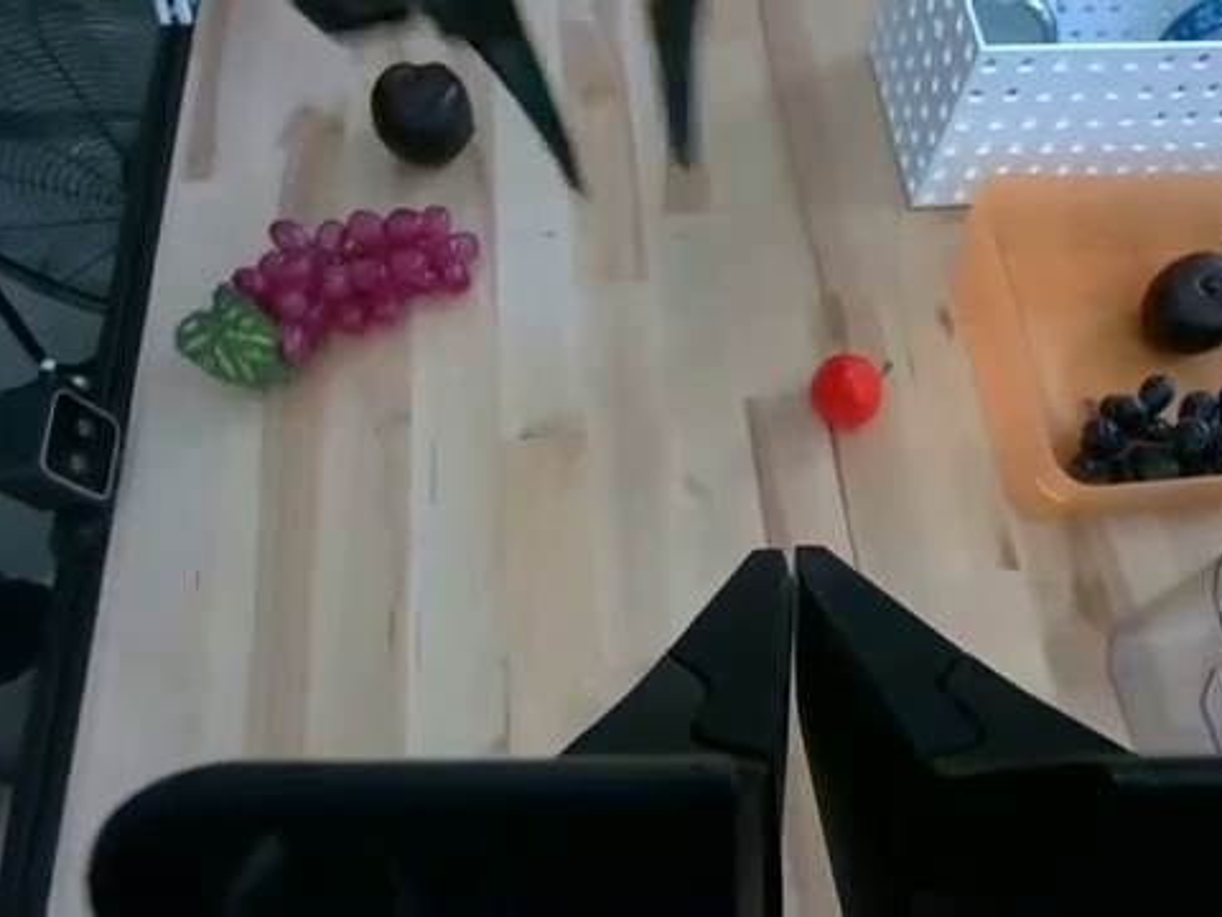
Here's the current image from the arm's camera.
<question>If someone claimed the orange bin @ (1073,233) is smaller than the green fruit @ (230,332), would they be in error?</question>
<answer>yes</answer>
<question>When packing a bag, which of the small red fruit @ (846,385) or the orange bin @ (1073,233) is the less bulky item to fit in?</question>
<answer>the small red fruit</answer>
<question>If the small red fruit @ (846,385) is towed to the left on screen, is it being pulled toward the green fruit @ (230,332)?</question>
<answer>yes</answer>
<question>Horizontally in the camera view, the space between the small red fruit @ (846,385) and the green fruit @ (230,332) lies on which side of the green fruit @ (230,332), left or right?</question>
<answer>right</answer>
